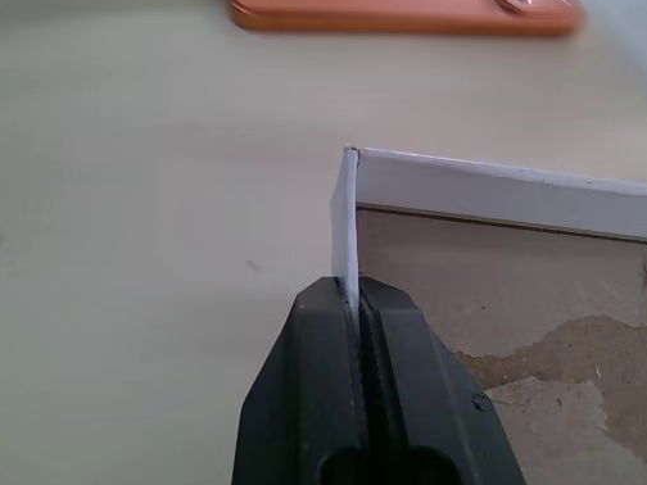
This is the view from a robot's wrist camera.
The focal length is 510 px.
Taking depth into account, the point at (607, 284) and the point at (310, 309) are 9.0 centimeters apart.
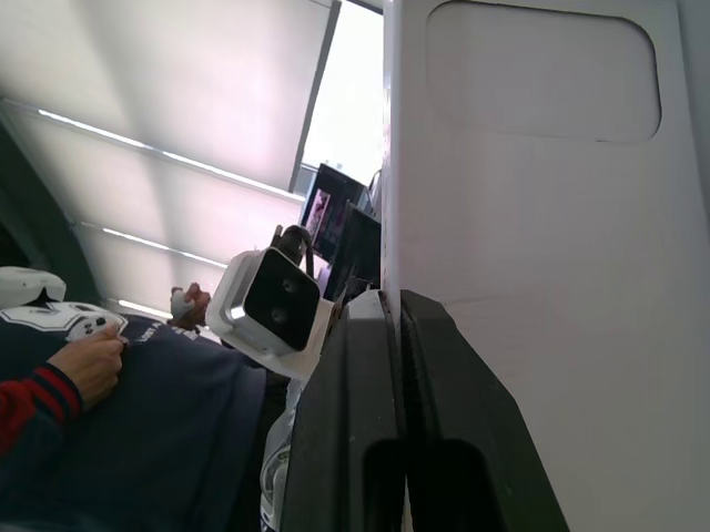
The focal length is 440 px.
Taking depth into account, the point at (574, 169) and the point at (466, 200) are 3.4 centimeters apart.
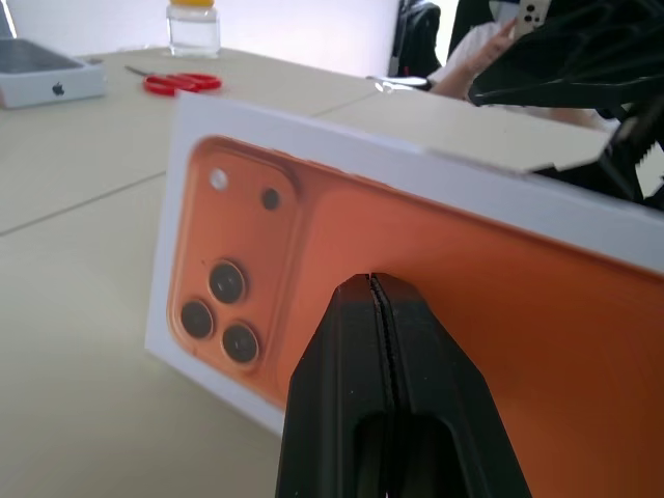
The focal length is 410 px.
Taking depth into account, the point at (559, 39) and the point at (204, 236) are 11.5 centimeters apart.
